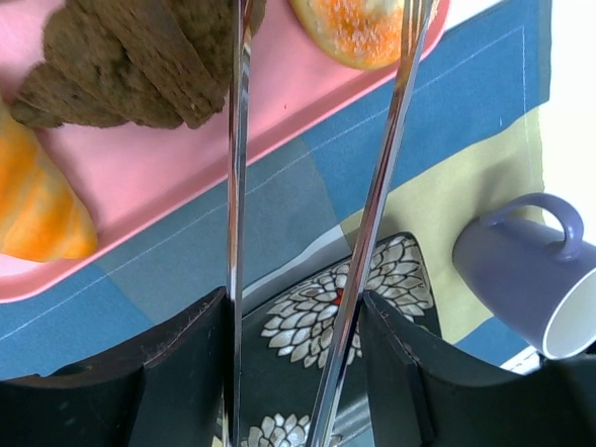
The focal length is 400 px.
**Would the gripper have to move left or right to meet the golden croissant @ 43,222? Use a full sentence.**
For alignment with the golden croissant @ 43,222, the direction of travel is left.

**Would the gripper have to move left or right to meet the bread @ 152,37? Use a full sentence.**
For alignment with the bread @ 152,37, the direction of travel is left.

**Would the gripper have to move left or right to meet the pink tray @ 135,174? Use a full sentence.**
For alignment with the pink tray @ 135,174, the direction of travel is left.

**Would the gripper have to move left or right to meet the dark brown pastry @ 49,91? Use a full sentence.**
For alignment with the dark brown pastry @ 49,91, the direction of travel is left.

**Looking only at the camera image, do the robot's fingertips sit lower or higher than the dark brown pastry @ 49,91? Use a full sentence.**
In the camera image, the robot's fingertips appear lower than the dark brown pastry @ 49,91.

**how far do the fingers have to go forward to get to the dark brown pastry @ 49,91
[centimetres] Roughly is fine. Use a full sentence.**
The gripper's remaining advance to be level with the dark brown pastry @ 49,91 is 7 cm.

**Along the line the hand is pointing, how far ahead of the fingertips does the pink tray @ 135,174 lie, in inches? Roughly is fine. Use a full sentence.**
Along where the gripper points, the separation between its tips and the pink tray @ 135,174 is 3 in.

